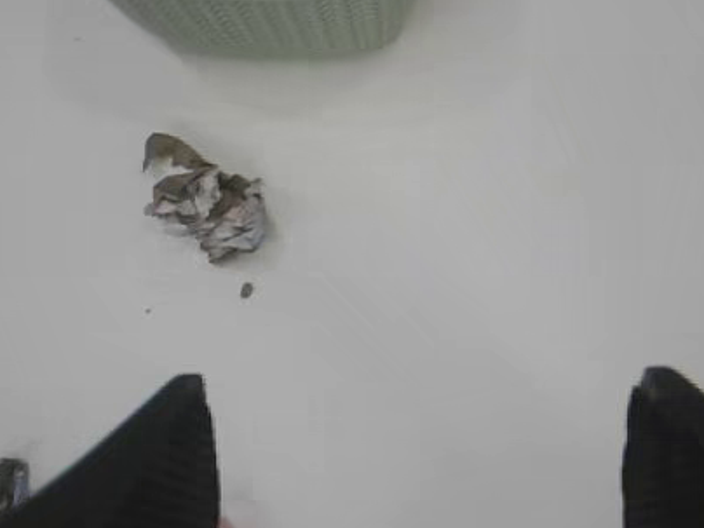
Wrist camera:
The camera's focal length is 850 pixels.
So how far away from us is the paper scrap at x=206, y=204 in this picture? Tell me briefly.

374 mm or so.

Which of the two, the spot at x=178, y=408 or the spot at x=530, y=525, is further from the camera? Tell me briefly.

the spot at x=530, y=525

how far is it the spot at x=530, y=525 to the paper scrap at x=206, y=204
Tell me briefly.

Close to 188 mm.

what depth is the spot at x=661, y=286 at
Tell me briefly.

Estimated at 357 mm.

